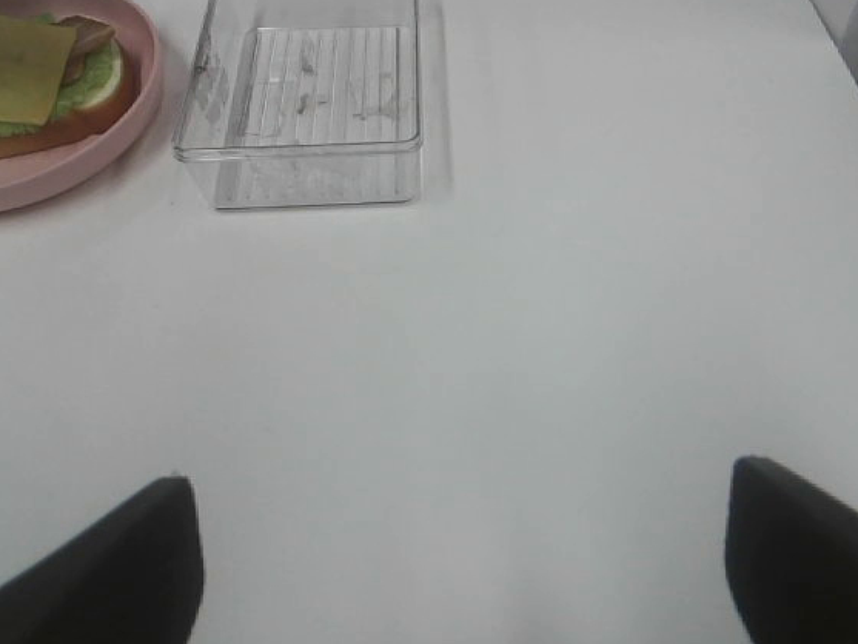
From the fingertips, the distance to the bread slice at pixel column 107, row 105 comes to 17 inches.
